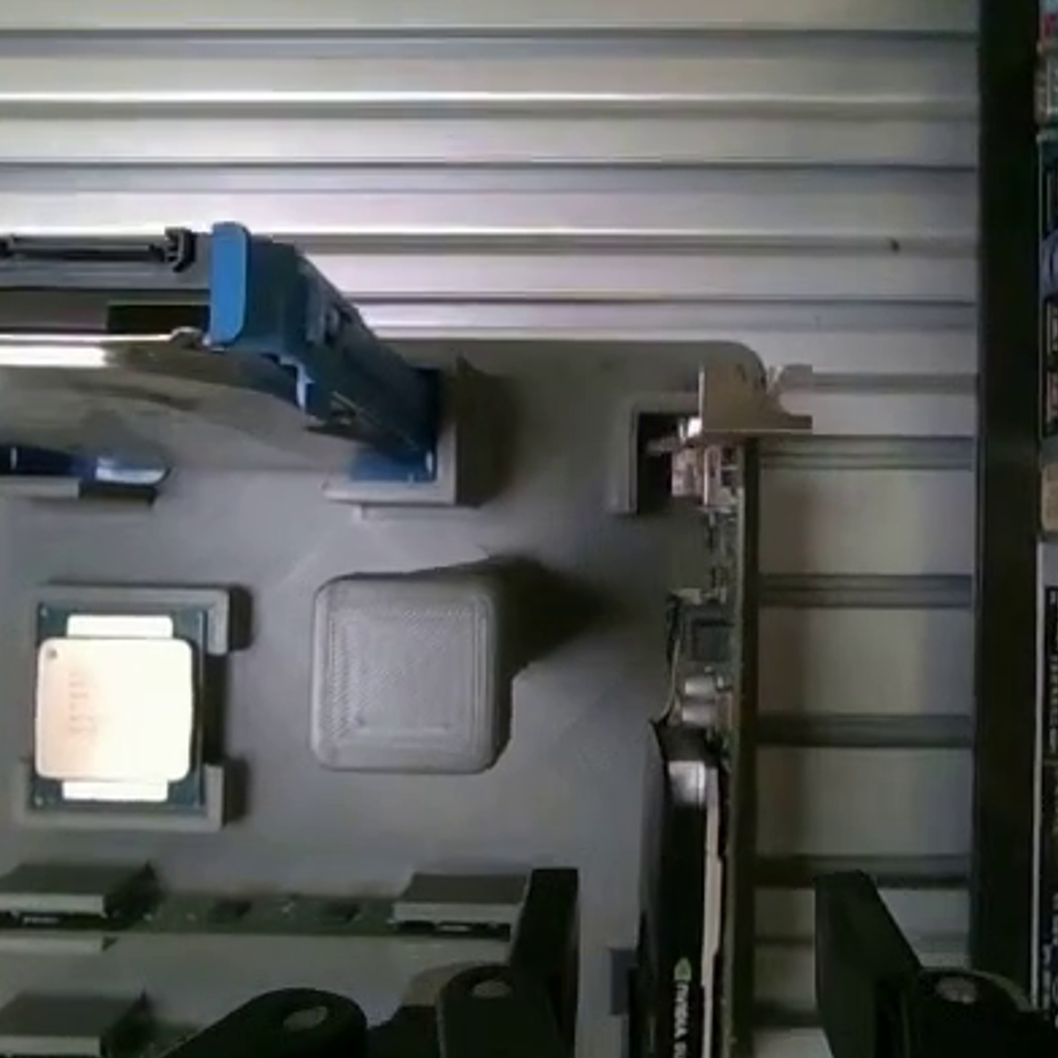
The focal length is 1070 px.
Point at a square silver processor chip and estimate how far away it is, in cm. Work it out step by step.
Location: (112, 694)
Edges: (36, 715), (192, 715)
Size in pixels = 192 - 36 = 156 px
Actual size ≈ 4.3 cm
Depth = focal length · actual size / size in pixels = 1070 · 4.3 / 156 = 29.5 cm
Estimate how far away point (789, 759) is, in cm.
29.5
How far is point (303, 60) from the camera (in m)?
0.31
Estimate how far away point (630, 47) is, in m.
0.31
